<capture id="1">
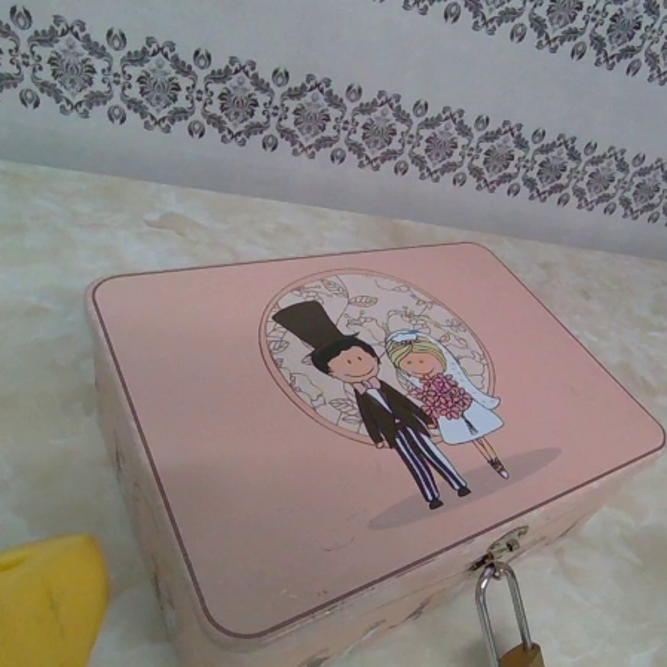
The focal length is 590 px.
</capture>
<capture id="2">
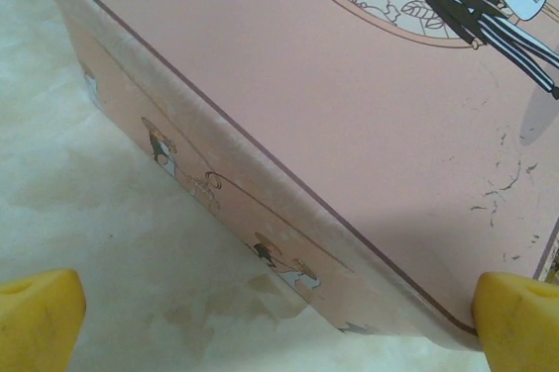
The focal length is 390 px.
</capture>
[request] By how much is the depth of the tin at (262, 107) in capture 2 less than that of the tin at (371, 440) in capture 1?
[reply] 13.7 cm.
